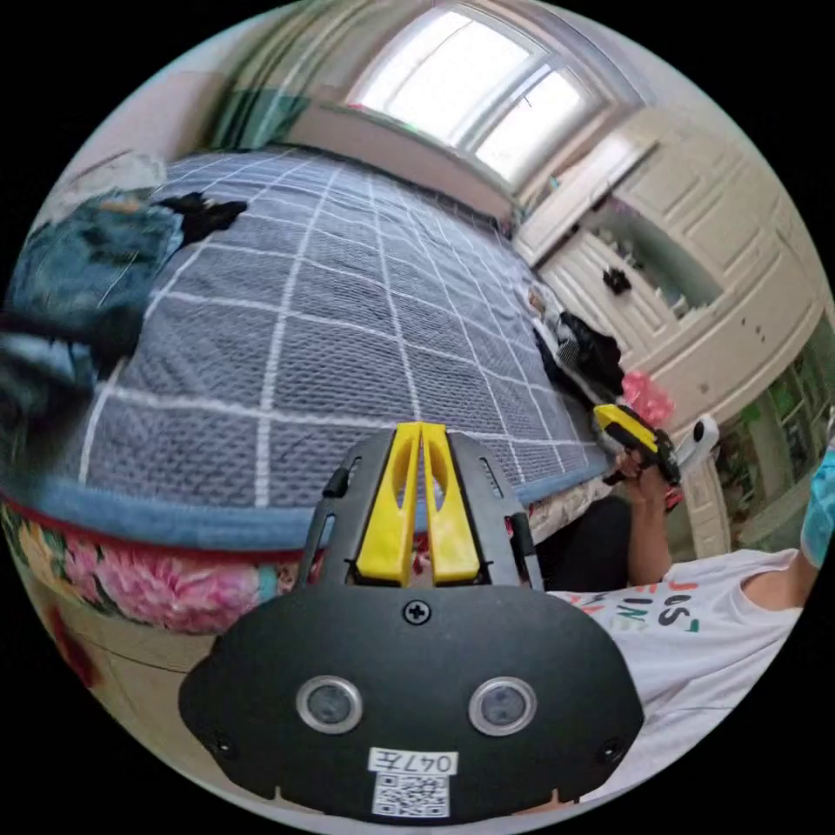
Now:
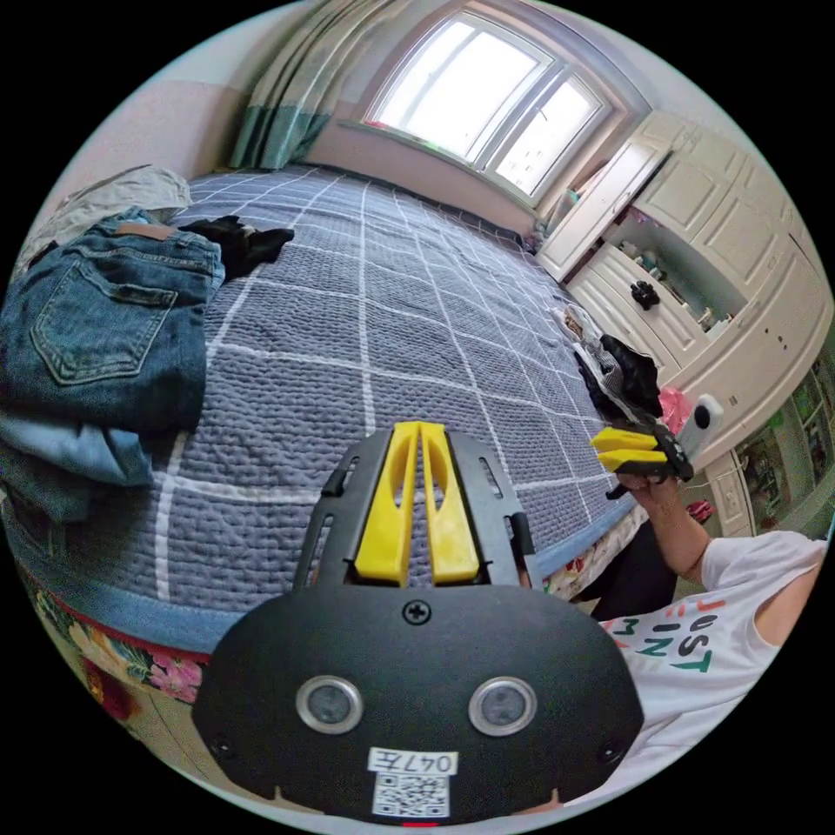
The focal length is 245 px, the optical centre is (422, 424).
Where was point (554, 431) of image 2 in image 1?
[489, 390]
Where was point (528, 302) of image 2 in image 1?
[489, 278]
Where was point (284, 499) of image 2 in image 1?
[185, 404]
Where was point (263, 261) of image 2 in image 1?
[217, 228]
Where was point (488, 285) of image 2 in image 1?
[446, 259]
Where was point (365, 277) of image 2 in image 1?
[309, 240]
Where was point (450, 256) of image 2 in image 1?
[410, 230]
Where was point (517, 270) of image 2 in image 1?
[485, 251]
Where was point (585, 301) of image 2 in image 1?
[555, 284]
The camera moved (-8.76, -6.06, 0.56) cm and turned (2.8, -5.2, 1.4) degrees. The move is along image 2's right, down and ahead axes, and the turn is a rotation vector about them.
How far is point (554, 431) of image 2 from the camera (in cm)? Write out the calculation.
Match in image 1: (489, 390)
Lens distortion: too large to triangulate
Depth ≈ 42.1 cm
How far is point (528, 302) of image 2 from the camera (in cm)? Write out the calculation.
Match in image 1: (489, 278)
Lens distortion: too large to triangulate
Depth ≈ 83.3 cm
